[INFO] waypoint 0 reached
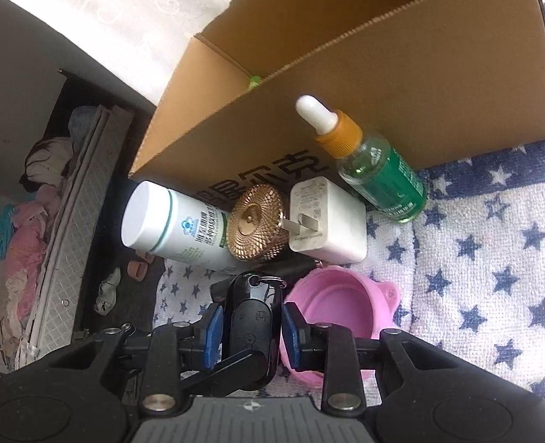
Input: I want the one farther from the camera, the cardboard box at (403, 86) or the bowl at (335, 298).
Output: The bowl
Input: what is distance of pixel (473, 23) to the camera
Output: 8.1cm
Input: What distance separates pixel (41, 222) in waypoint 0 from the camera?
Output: 158.2cm
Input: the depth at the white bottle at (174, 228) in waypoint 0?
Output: 20.3cm
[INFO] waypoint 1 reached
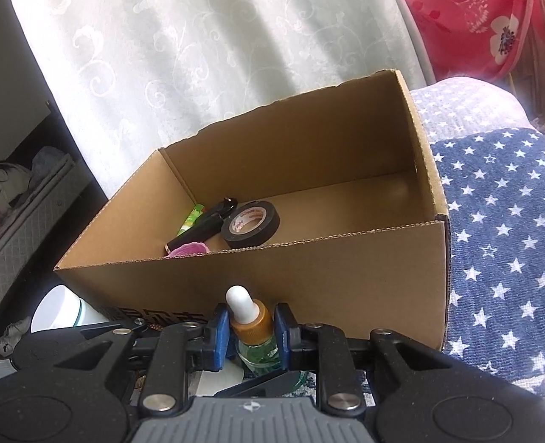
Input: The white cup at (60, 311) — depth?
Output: 18.2cm
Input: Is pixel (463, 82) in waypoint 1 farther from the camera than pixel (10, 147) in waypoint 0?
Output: No
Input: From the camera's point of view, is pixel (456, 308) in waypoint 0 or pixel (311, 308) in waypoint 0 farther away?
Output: Pixel (311, 308) in waypoint 0
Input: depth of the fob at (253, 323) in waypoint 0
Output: 13.3cm
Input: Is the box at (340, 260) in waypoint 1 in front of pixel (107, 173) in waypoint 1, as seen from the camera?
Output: Yes
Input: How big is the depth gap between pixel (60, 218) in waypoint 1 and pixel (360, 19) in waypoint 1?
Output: 82.9cm
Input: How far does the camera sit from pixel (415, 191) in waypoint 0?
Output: 15.6cm
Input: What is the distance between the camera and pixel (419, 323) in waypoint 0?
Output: 14.2cm
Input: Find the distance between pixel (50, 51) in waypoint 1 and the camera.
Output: 33.3cm
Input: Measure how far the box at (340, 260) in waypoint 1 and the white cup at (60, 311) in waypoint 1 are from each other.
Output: 19.3cm
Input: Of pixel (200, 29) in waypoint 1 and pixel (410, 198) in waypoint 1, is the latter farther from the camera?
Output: No
